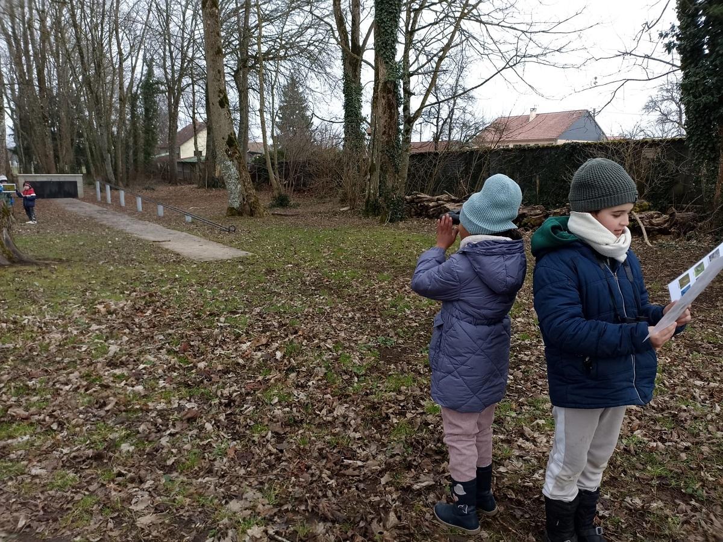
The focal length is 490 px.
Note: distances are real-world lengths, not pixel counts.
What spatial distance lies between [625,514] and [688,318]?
1.51 meters

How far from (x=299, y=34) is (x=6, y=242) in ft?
44.6

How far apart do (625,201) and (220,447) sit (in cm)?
306

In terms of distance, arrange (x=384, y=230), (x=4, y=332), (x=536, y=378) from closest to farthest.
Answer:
1. (x=536, y=378)
2. (x=4, y=332)
3. (x=384, y=230)

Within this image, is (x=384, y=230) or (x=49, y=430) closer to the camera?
(x=49, y=430)

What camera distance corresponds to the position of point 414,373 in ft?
15.7

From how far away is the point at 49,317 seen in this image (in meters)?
6.08

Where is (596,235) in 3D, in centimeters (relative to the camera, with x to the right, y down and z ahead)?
(100, -15, 210)

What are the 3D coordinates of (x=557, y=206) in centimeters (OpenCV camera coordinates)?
(665, -219, 1664)

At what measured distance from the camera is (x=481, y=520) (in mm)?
2781

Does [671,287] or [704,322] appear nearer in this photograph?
[671,287]

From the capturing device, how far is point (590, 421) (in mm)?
2234

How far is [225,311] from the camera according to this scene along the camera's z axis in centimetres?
651

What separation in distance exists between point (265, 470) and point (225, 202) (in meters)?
23.2

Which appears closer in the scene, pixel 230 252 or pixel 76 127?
pixel 230 252

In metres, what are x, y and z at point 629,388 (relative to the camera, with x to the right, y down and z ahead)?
(1.19, 0.52, 2.17)

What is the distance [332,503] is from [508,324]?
60.5 inches

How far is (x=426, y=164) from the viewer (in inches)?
801

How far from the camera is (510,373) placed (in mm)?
4789

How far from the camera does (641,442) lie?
3.60 m

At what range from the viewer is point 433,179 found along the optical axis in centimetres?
1983

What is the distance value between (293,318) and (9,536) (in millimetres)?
3838

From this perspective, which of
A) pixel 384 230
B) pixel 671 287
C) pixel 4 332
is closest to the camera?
pixel 671 287
